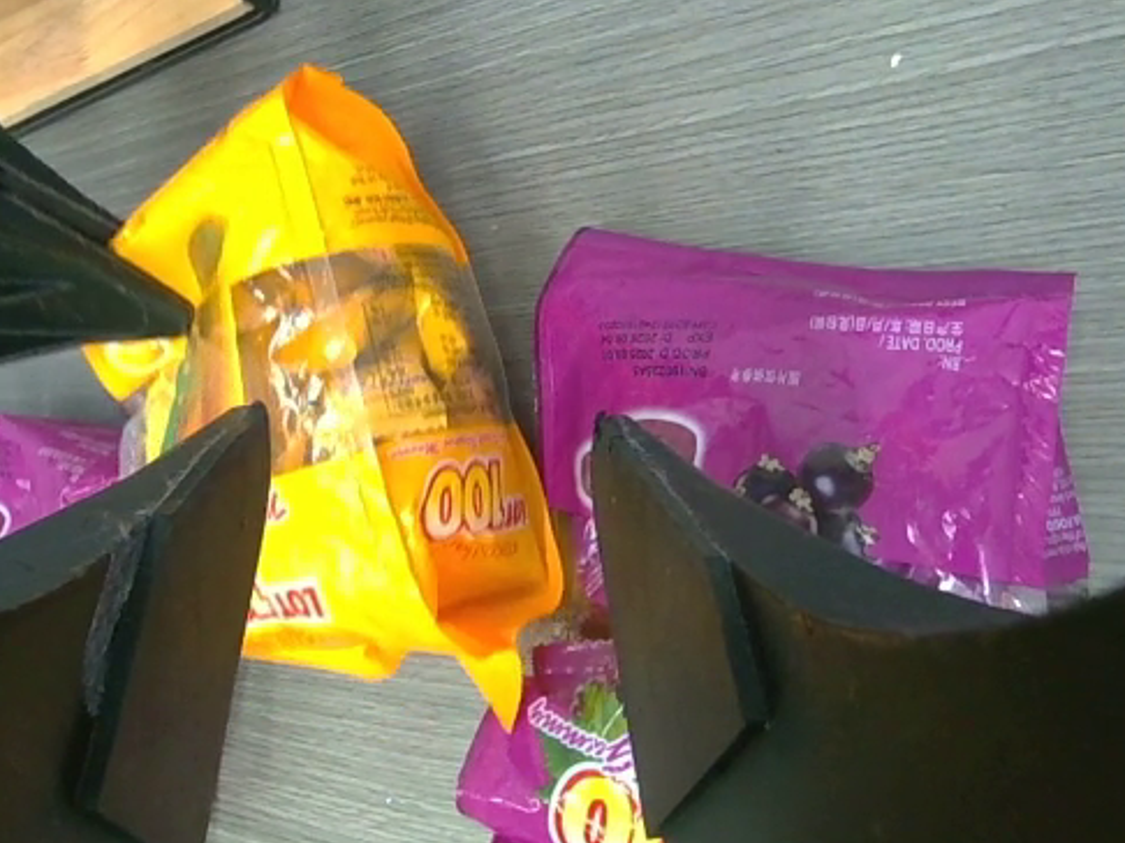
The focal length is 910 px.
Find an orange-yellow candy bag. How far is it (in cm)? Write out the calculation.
Location: (315, 260)
Edges: (196, 155), (500, 719)
Size in pixels = √((500 - 196)² + (719 - 155)²) = 641 px
True size ≈ 16.7 cm
Distance = focal length · true size / size in pixels = 910 · 16.7 / 641 = 23.7 cm
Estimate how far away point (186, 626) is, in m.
0.103
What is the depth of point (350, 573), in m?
0.218
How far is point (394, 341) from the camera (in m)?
0.225
